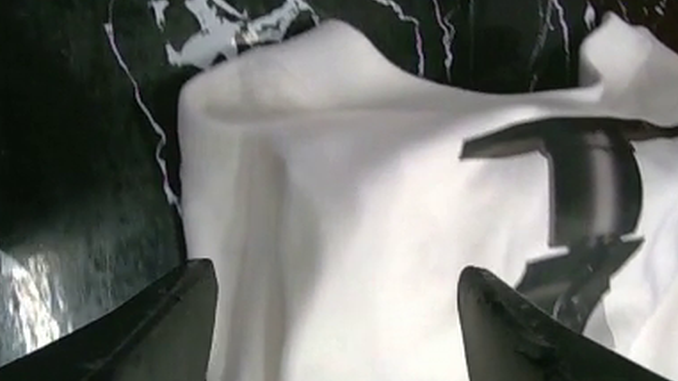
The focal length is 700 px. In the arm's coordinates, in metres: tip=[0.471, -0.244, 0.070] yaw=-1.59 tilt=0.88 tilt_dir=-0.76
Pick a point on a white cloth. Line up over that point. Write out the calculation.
White cloth: pixel (337, 212)
Going straight down, the gripper lands at: (241, 236)
Error right in the image ~ 0.016 m
Error up in the image ~ 0.008 m
Image right, in the arm's axes = (cos(yaw), sin(yaw)) = (cos(-1.59), sin(-1.59)) = (-0.019, -1.000)
Image up, in the arm's axes = (-sin(yaw), cos(yaw)) = (1.000, -0.019)
Move = error right * image right + error up * image up = 0.016 * (-0.019, -1.000) + 0.008 * (1.000, -0.019) = (0.008, -0.016) m
Target = tip + move = (0.471, -0.244) + (0.008, -0.016) = (0.479, -0.260) m
Length of the move = sqrt(0.008**2 + (-0.016)**2) = 0.018 m
Lined up already (within 0.02 m)? 0.018 < 0.02, so yes
